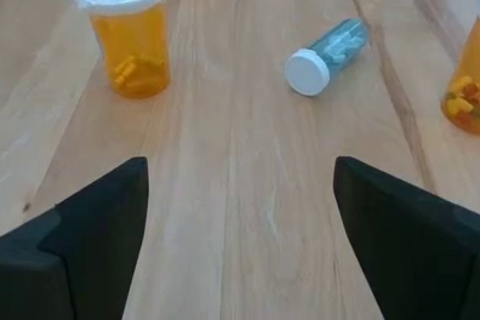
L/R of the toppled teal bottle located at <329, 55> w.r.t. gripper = right
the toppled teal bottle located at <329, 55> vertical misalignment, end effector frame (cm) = up by 0.6
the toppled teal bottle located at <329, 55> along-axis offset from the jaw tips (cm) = 13.2
